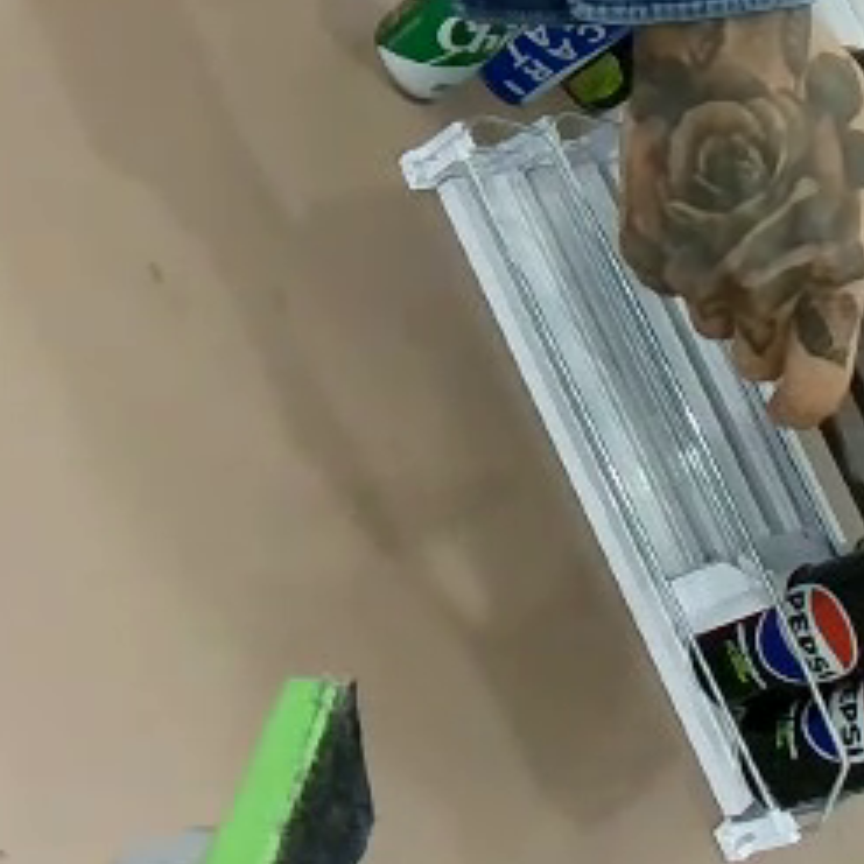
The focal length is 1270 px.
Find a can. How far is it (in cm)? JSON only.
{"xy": [432, 47], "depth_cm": 61.8}
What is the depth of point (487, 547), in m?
0.54
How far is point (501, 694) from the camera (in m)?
0.51
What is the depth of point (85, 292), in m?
0.45
